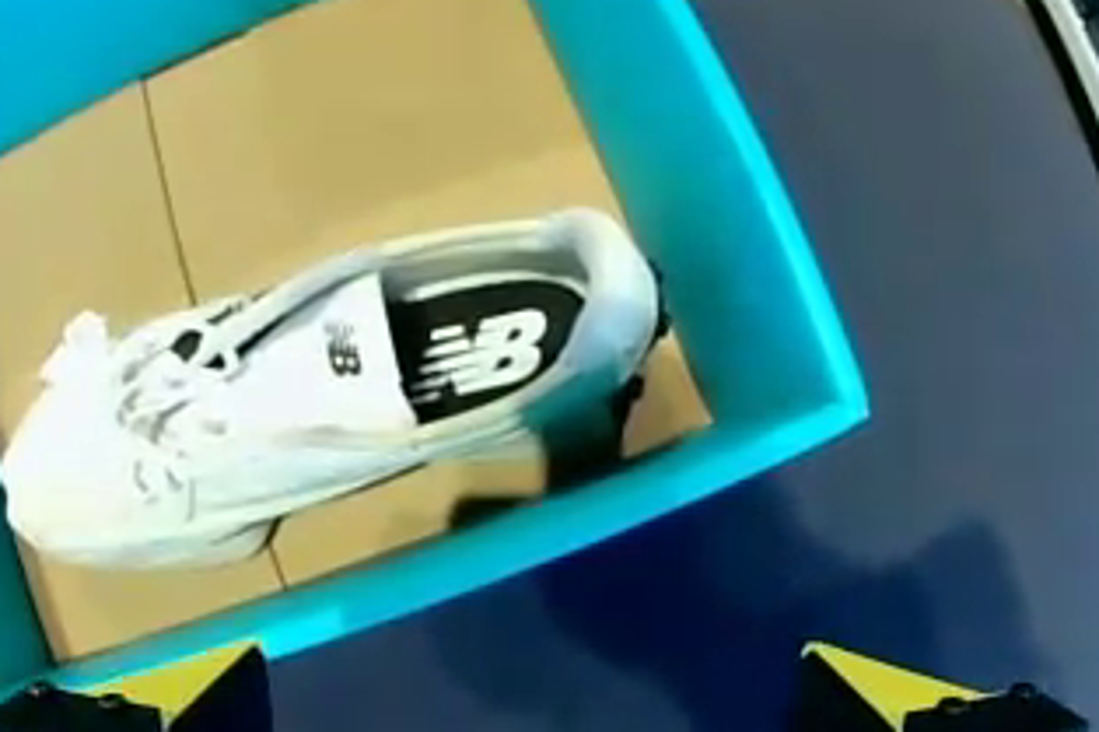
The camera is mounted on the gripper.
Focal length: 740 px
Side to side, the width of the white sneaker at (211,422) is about 0.07 metres.
